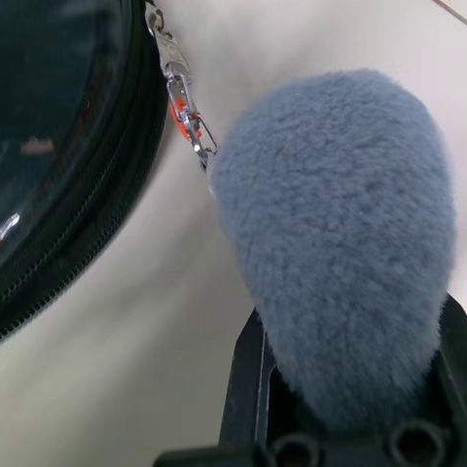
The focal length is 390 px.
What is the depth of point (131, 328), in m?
0.109
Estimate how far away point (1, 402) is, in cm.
10.2
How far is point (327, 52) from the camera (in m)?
0.148
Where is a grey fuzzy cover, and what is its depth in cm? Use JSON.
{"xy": [331, 180], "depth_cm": 5.9}
